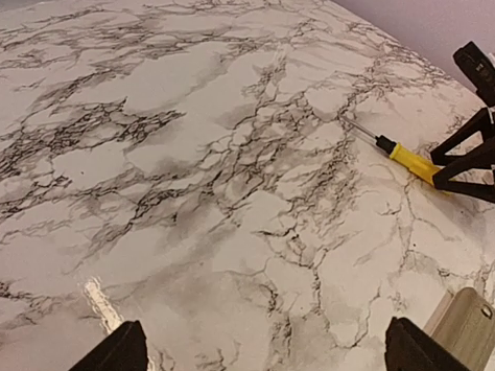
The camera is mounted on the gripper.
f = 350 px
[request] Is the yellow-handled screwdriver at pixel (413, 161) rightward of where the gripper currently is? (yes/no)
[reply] Yes
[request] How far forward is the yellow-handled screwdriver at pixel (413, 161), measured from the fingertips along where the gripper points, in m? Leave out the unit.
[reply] 0.242
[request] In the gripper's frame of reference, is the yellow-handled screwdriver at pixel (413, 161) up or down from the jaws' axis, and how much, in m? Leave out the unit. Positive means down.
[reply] 0.053
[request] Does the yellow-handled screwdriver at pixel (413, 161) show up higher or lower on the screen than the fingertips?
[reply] Higher
